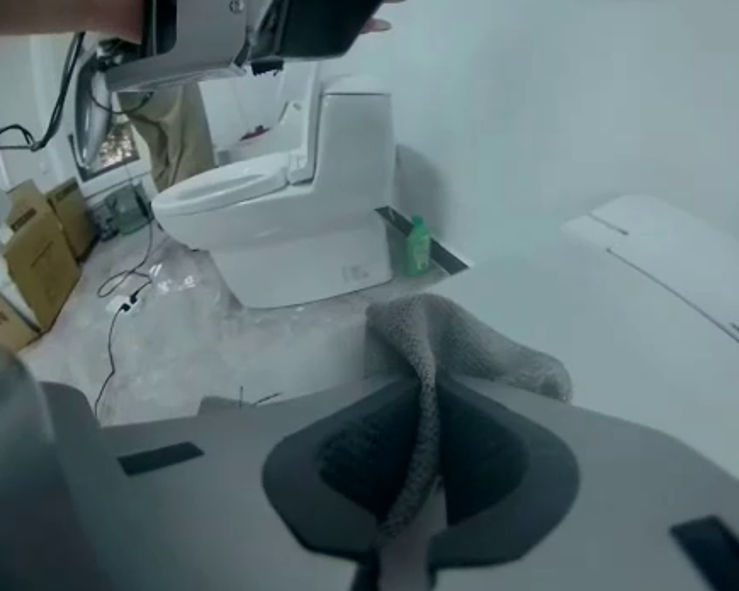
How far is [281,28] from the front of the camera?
9.2cm

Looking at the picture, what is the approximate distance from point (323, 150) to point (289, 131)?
101.6 cm

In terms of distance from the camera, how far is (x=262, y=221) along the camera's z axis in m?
0.682

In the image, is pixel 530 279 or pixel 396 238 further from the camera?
pixel 396 238

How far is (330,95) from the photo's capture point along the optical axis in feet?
1.631

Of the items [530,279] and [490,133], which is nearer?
[530,279]

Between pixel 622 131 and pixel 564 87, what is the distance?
14.3 cm

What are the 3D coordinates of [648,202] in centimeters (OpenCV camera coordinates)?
(33.6, -9.8, 18.5)

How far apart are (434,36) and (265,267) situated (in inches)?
34.98

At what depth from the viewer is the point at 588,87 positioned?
243 millimetres

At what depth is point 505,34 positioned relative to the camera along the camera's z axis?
0.322 m

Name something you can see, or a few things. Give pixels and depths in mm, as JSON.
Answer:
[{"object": "grey knitted cloth", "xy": [461, 343], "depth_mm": 111}, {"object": "small green bottle", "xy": [418, 245], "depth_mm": 878}]

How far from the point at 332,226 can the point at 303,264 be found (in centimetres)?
16.3

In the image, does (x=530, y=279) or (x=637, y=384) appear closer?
(x=637, y=384)

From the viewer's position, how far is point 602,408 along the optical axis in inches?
3.58

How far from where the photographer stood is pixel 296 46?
0.103 metres

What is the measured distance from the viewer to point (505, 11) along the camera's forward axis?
0.939ft

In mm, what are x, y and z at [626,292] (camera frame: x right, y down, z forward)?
(175, 7, 125)
